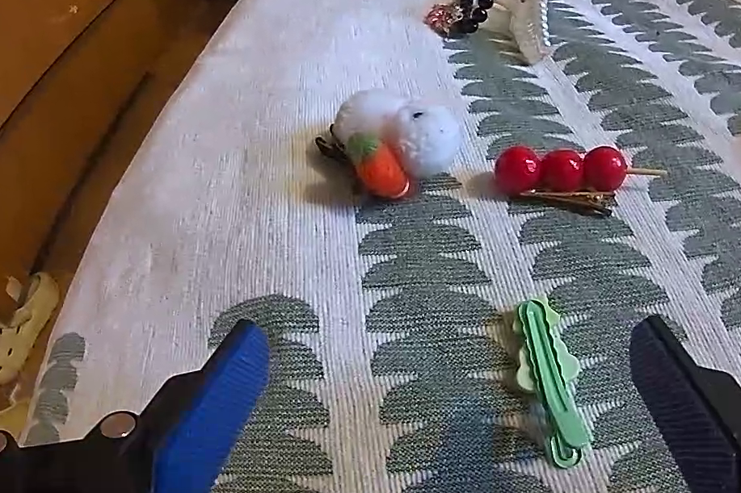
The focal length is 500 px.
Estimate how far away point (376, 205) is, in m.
0.206
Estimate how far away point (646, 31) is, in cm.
30.6
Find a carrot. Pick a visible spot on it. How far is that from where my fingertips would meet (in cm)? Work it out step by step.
Where the fingertips would meet: pixel (439, 317), depth ≈ 13.1 cm
Carrot: pixel (377, 166), depth ≈ 18.8 cm
Forward = object depth - fingertip depth = 18.8 - 13.1 = 5.7 cm
Right of the fingertips ≈ -2.4 cm
Down from the fingertips ≈ -4.3 cm
Straight-line distance = √(forward² + right² + down²) = √(5.7² + (-2.4)² + (-4.3)²) = 7.5 cm
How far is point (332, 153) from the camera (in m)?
0.222
